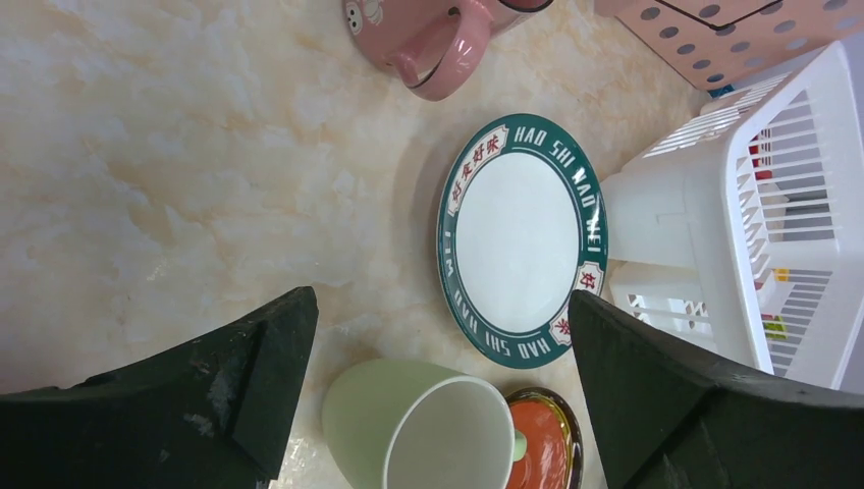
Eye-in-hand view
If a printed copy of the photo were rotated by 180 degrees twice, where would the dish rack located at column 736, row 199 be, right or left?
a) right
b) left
a
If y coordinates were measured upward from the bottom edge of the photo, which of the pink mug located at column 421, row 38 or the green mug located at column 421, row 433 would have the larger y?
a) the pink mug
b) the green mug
a
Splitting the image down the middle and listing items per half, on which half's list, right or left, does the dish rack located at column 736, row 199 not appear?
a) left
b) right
a
